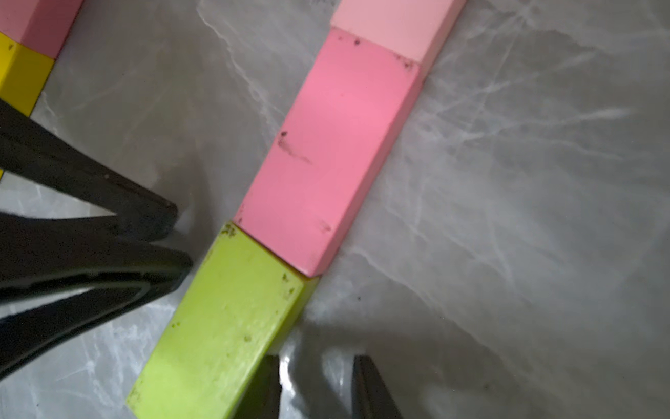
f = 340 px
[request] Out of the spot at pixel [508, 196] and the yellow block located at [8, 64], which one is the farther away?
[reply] yellow block located at [8, 64]
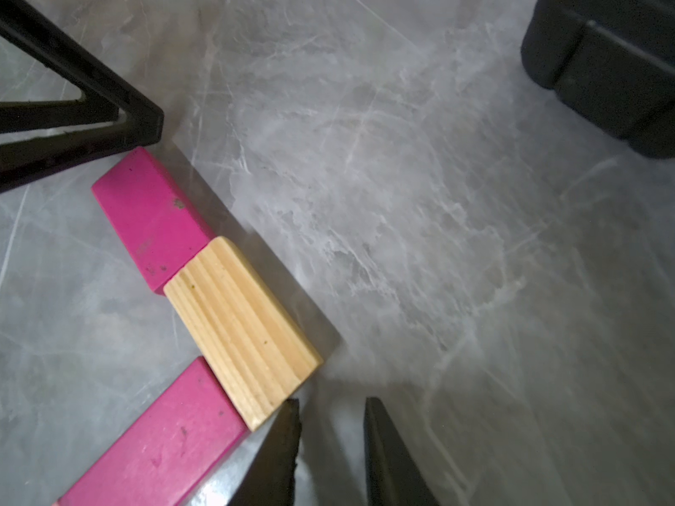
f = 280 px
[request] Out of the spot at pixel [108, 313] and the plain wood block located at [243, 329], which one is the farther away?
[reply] spot at pixel [108, 313]
